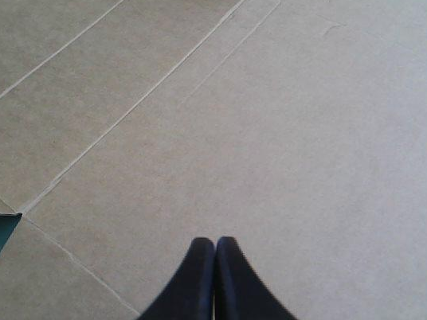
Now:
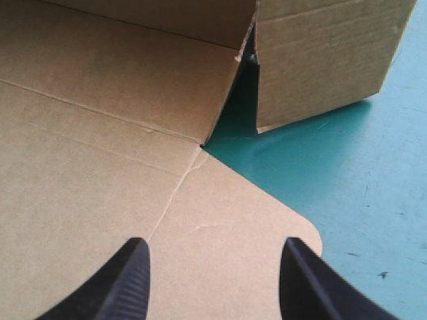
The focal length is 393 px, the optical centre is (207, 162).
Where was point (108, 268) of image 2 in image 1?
on the gripper
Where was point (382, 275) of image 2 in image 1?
out of view
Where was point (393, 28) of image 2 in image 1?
out of view
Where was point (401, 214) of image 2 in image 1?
out of view
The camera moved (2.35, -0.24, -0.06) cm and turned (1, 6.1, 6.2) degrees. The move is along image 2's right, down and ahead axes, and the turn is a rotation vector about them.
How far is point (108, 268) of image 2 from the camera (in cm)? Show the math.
In image 1: it moves with the camera, so can't triangulate
Depth ≈ 9.7 cm
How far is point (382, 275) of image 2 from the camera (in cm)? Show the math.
In image 1: out of view, so can't triangulate
Depth ≈ 22.9 cm
